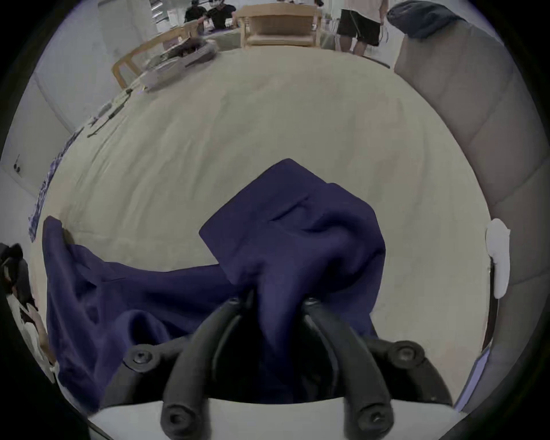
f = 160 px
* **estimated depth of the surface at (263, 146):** 16 centimetres
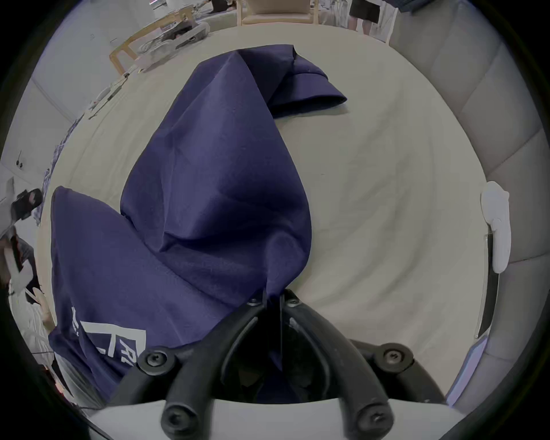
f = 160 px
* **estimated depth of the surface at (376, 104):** 12 centimetres
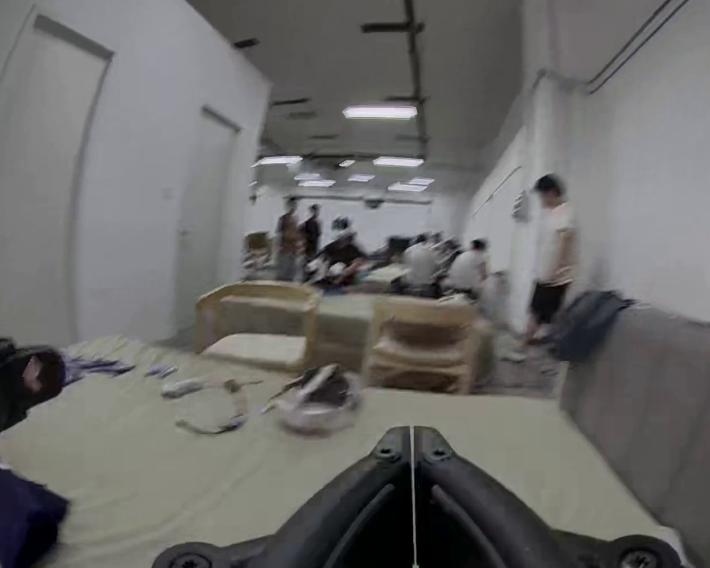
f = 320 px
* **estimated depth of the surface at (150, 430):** 66 centimetres
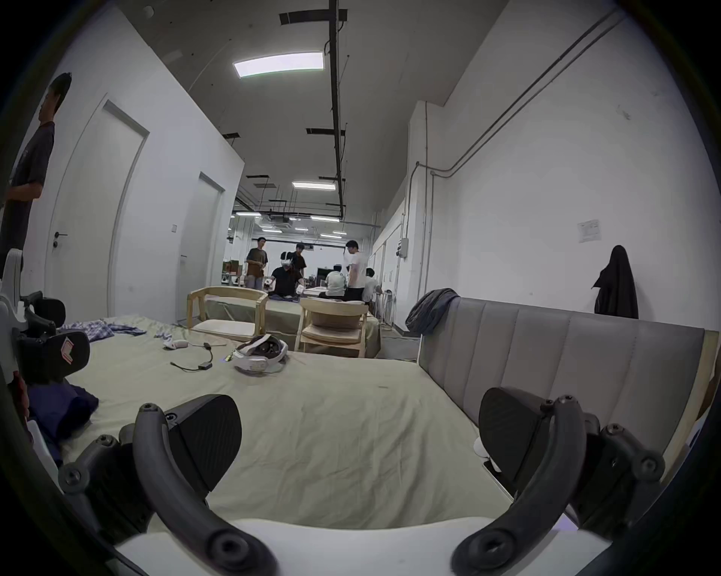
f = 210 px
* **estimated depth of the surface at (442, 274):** 371 centimetres
